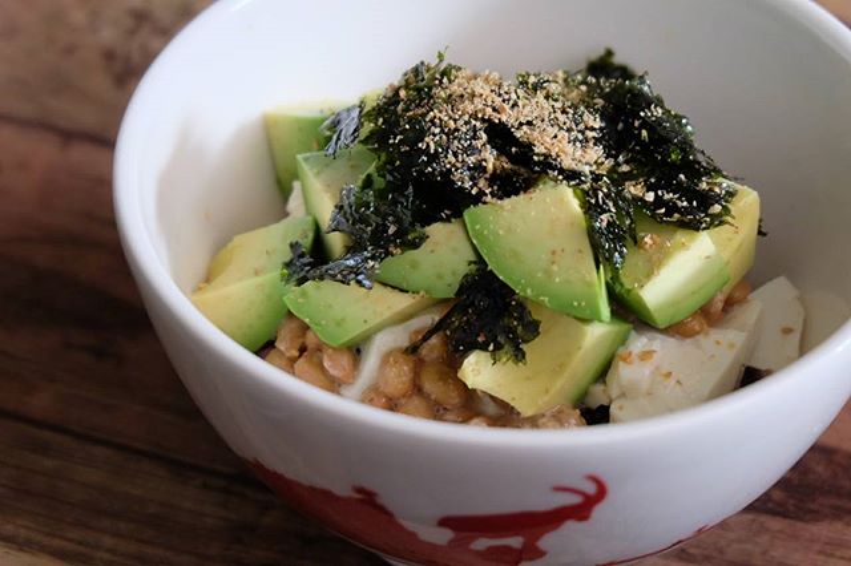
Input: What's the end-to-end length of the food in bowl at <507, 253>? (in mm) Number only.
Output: 94
